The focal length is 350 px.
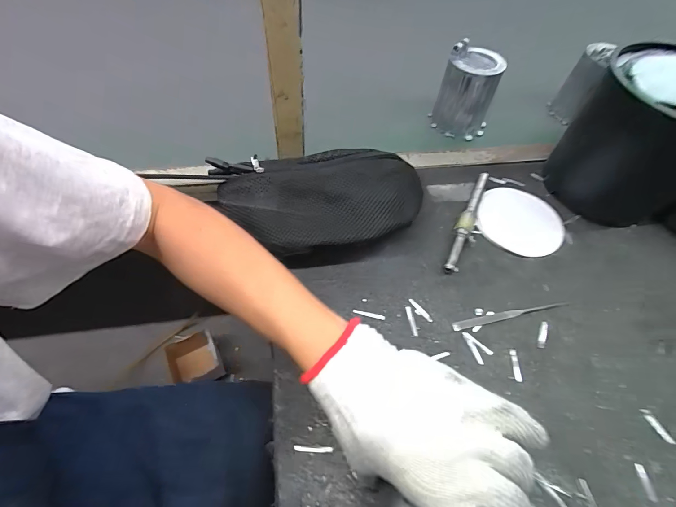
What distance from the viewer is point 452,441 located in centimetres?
23.1

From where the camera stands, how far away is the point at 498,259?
46.9 centimetres

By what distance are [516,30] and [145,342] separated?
1.59 metres

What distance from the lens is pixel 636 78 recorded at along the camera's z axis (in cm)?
40.6

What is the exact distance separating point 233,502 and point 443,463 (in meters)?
0.26

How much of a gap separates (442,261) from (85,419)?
0.45 meters

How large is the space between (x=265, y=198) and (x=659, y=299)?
513mm

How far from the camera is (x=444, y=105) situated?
588 millimetres

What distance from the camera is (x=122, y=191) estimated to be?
27.3 cm

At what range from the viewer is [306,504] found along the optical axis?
1.025 feet

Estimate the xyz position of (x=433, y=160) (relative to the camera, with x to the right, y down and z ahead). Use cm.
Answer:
(15.8, -15.4, 58.0)

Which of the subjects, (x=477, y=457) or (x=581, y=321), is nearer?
(x=477, y=457)

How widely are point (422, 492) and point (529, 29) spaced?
4.543 feet

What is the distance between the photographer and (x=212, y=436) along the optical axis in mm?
403

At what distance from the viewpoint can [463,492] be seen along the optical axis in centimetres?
22.3

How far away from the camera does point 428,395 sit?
0.25m

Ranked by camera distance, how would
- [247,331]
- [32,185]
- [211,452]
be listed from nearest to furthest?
1. [32,185]
2. [211,452]
3. [247,331]

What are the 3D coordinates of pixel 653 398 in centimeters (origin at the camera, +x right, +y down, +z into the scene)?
(34.3, 15.8, 38.0)

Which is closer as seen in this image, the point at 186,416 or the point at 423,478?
the point at 423,478

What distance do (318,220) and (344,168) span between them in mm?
75

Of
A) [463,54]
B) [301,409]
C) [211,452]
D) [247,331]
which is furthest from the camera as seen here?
[247,331]

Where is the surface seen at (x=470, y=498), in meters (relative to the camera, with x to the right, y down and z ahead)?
(0.085, 0.156, 0.223)

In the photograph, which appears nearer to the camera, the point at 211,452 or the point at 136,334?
the point at 211,452
